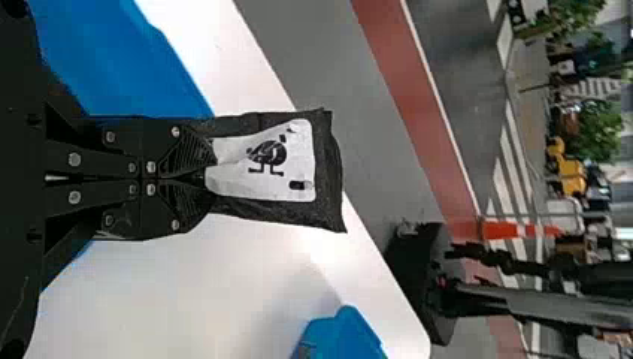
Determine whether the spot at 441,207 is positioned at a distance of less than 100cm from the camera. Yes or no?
no
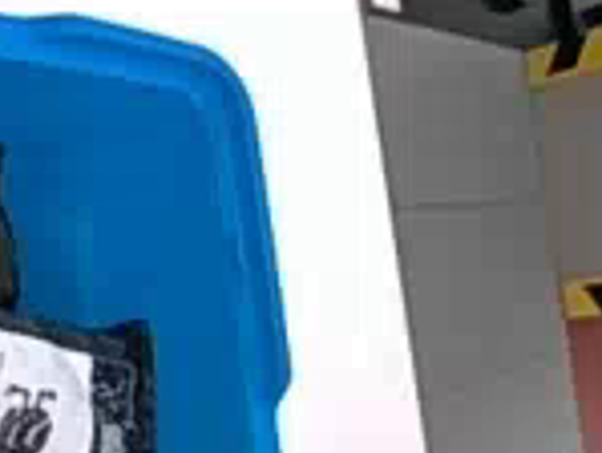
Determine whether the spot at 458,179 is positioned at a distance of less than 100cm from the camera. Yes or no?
no
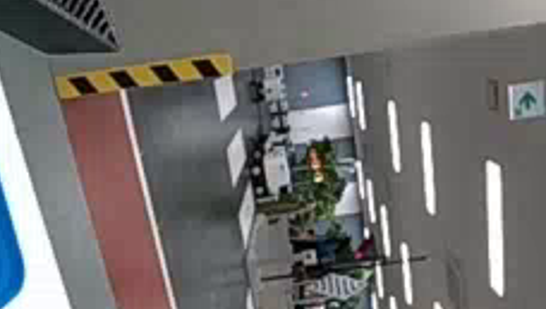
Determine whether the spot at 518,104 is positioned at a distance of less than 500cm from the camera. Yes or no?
yes
